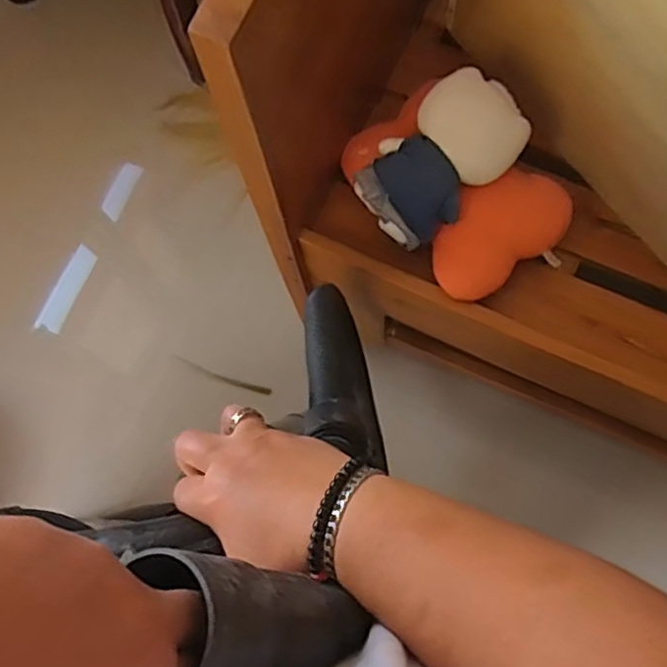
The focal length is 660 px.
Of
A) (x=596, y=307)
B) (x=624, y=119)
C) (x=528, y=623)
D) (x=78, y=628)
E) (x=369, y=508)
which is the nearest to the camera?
(x=78, y=628)

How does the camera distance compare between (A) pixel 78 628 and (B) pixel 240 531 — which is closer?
(A) pixel 78 628

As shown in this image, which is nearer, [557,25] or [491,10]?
[557,25]

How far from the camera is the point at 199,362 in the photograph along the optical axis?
2927mm

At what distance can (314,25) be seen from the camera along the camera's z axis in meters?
0.662

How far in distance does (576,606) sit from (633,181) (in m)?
0.688

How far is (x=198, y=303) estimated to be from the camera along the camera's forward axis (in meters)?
2.825

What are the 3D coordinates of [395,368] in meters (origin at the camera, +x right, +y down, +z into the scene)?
(0.110, 0.063, 1.145)

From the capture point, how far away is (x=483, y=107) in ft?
2.579

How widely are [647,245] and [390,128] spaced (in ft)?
1.176

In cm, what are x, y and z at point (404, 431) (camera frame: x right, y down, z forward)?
(12.9, 17.7, 116.8)

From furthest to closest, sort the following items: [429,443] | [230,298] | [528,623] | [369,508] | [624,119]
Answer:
[230,298], [429,443], [624,119], [369,508], [528,623]

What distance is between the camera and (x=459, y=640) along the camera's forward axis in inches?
9.97

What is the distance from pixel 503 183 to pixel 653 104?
0.182 m

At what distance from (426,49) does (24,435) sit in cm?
111.0

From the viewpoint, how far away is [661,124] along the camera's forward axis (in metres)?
0.701

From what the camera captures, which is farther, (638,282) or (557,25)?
(638,282)

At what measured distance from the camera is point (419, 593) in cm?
26.6

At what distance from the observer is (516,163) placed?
813 mm

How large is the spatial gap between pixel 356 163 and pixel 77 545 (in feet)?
2.412

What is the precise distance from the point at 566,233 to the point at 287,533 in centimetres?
68.8

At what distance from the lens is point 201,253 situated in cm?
270.4

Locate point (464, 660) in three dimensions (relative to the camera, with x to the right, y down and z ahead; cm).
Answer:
(5.2, 13.1, 25.0)
